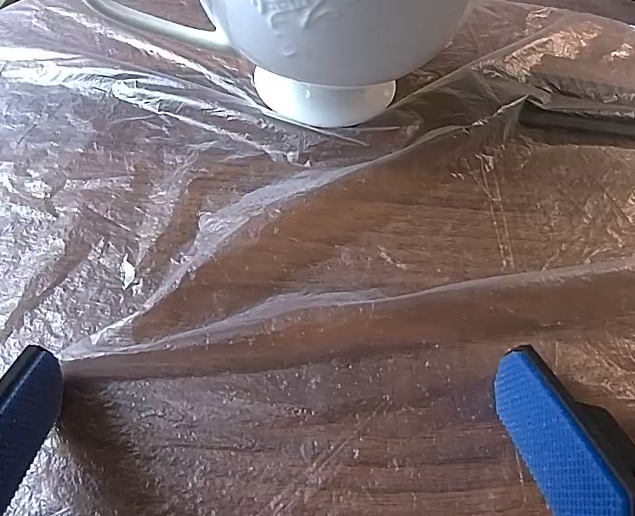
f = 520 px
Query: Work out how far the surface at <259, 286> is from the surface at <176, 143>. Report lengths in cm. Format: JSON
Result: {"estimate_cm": 5.2}
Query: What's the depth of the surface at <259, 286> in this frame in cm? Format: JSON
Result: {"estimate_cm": 12.2}
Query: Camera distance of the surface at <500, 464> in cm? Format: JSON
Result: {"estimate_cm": 10.4}
